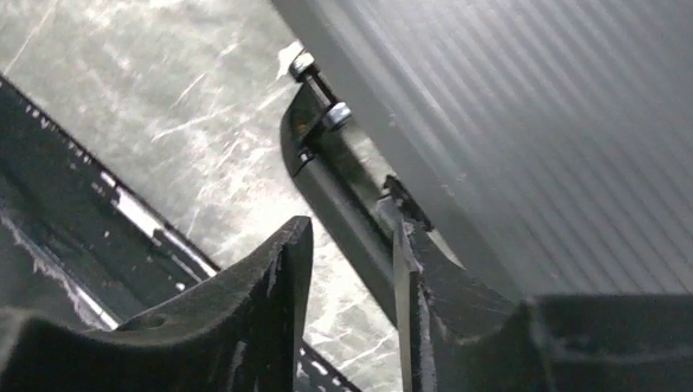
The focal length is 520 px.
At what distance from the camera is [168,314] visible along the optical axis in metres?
0.080

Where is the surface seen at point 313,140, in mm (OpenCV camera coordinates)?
(-16, -27, 246)

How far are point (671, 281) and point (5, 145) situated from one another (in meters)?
0.349

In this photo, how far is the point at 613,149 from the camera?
0.144 m

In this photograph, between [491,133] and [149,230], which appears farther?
[149,230]

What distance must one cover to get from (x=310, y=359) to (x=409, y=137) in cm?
16.3

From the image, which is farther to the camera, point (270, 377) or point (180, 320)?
point (270, 377)

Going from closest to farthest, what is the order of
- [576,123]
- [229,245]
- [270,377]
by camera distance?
[270,377] → [576,123] → [229,245]

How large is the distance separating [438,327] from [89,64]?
0.296m

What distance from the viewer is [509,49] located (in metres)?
0.149

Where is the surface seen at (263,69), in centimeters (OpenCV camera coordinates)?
(-4.4, -6.8, 27.3)

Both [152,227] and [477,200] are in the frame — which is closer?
[477,200]

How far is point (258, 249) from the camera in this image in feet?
0.375

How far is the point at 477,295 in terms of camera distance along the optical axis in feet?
0.282

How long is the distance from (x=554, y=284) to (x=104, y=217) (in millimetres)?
252

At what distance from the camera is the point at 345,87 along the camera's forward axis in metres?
0.167

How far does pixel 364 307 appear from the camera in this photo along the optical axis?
0.268 m

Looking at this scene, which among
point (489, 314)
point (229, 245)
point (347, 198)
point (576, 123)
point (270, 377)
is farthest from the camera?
point (229, 245)

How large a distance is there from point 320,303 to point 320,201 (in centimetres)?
5.9

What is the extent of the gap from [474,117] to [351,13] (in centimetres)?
5.1

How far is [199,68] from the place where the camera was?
0.282 m

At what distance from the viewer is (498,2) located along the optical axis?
0.489ft

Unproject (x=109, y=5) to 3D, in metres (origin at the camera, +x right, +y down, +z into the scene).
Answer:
(-0.136, -0.109, 0.293)
